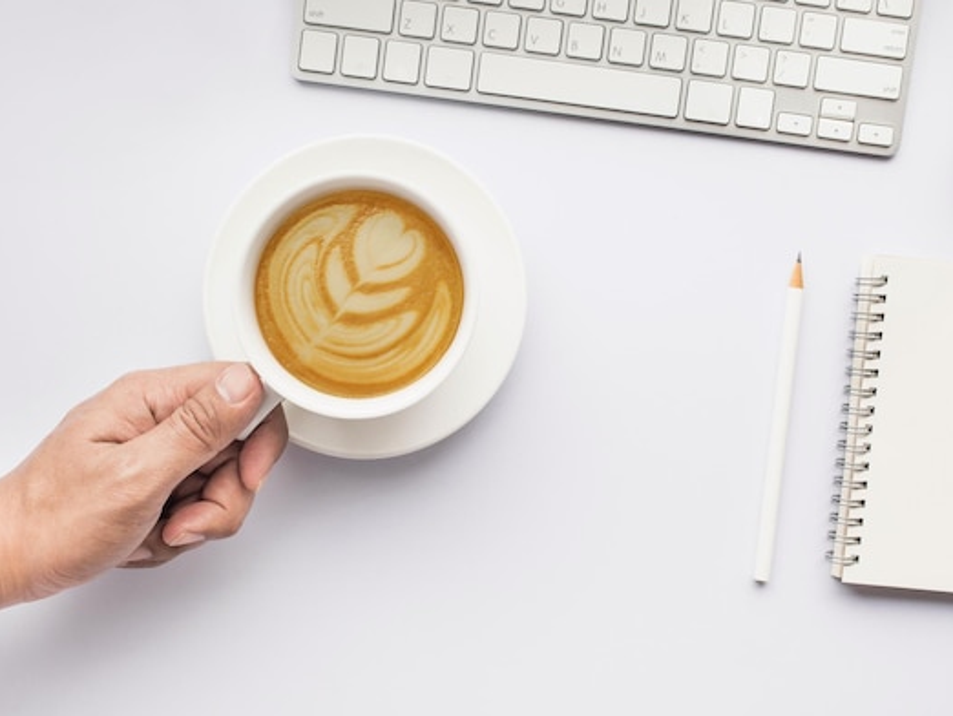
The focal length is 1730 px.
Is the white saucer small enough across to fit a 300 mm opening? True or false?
True
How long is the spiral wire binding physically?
137 mm
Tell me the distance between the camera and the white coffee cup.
733 mm
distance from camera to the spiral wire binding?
809 mm
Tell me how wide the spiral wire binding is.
14 mm
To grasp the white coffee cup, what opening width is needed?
104 mm
